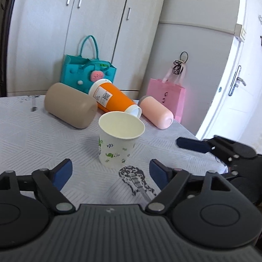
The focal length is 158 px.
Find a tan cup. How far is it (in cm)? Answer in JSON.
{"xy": [70, 105], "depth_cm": 30.8}
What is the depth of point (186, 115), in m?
0.927
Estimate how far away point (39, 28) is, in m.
0.693
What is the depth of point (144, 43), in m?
1.092
